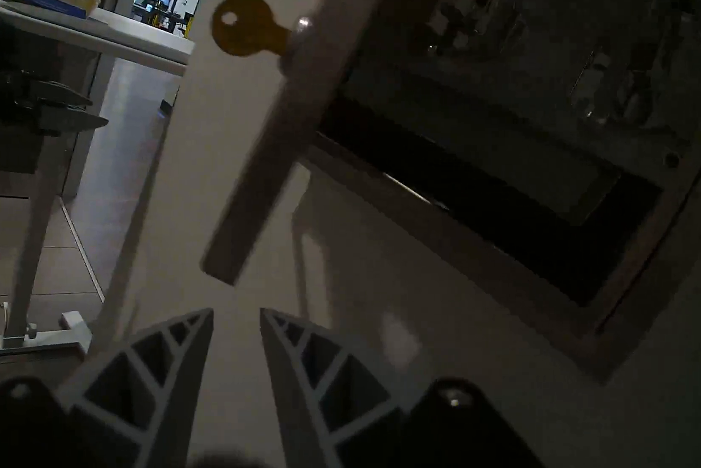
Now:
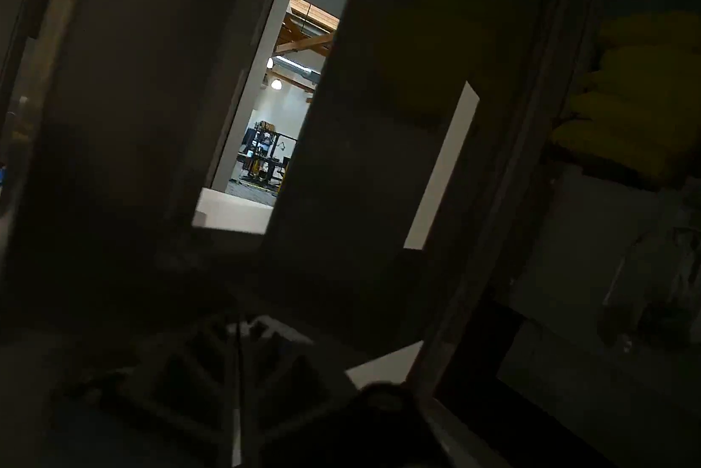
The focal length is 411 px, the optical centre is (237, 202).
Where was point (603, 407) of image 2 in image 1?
[416, 106]
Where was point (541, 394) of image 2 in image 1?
[372, 103]
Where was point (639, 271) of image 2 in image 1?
[442, 1]
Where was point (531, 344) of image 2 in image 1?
[367, 69]
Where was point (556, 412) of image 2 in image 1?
[382, 114]
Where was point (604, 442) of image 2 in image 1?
[416, 128]
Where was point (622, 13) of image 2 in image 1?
out of view
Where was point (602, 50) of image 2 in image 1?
out of view
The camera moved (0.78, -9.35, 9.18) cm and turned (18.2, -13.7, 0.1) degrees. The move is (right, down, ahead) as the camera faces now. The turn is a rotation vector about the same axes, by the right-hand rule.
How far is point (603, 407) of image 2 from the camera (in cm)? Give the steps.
Same point in image 1: (416, 106)
Lens distortion: too large to triangulate
Depth: about 18.7 cm
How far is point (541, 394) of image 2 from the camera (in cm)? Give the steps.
Same point in image 1: (372, 103)
Lens distortion: too large to triangulate
Depth: about 21.9 cm
